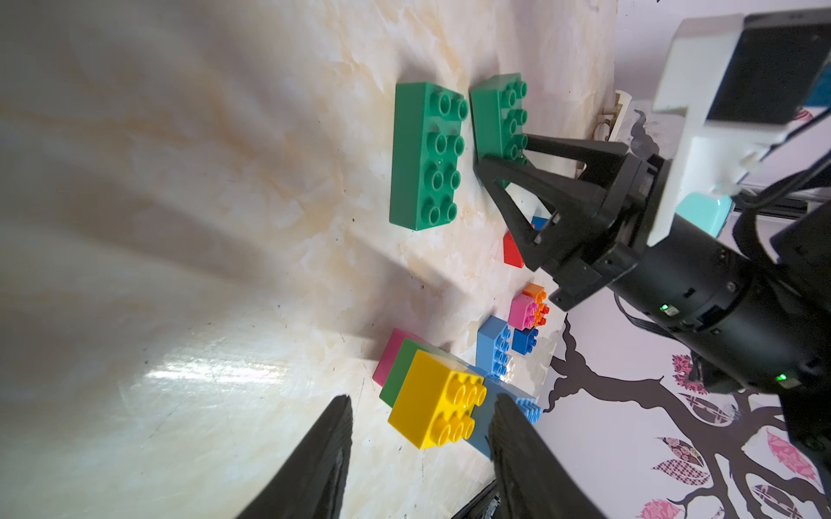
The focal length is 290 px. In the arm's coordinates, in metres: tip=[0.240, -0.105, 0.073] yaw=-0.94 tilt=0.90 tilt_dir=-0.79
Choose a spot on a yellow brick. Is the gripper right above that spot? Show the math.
Yellow brick: at (439, 399)
Where the gripper would land: (312, 338)
Offset right in the image ≈ 0.022 m
Offset up in the image ≈ -0.016 m
Image right, in the arm's axes = (cos(yaw), sin(yaw)) = (cos(-0.94), sin(-0.94)) = (0.590, -0.808)
Image up, in the arm's axes = (-sin(yaw), cos(yaw)) = (0.808, 0.590)
Move = offset right * image right + offset up * image up = 0.022 * (0.590, -0.808) + (-0.016) * (0.808, 0.590) = (0.000, -0.027) m
Target = tip + move = (0.240, -0.105) + (0.000, -0.027) = (0.240, -0.132) m
Length of the move = sqrt(0.000^2 + (-0.027)^2) = 0.027 m
Lined up (within 0.02 m)? 0.027 >= 0.02, so no
